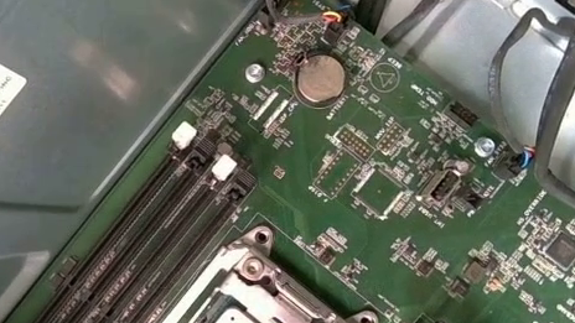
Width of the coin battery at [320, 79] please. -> 2.1 centimeters.
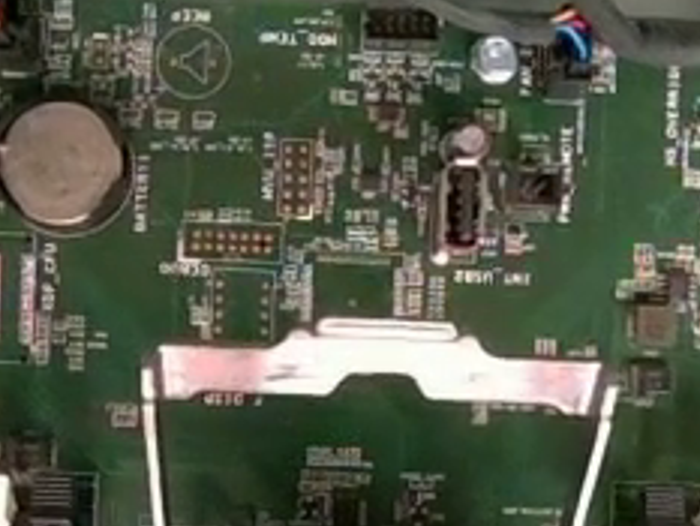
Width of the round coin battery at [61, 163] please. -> 2.0 centimeters.
